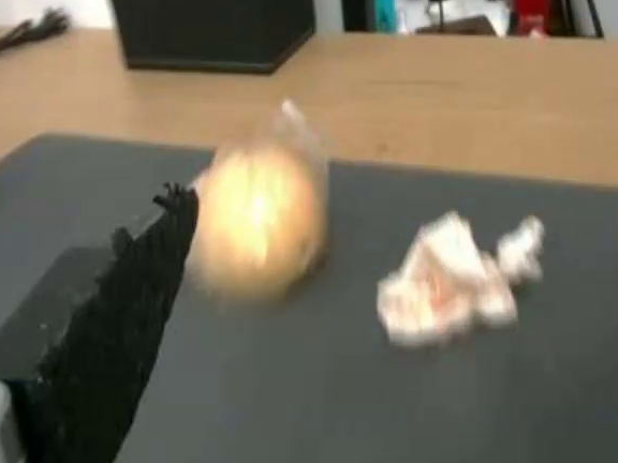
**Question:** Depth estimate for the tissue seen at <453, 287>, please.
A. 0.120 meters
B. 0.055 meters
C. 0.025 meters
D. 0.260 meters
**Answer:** D

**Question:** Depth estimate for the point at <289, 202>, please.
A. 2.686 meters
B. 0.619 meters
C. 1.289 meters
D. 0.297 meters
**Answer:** D

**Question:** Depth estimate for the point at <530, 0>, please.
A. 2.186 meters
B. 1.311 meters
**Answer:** A

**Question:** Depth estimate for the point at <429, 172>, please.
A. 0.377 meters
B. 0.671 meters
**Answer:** A

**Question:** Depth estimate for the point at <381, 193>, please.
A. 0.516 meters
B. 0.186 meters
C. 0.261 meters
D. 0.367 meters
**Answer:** D

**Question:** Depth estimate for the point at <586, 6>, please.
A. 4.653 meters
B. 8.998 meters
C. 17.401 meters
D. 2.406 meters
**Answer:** D

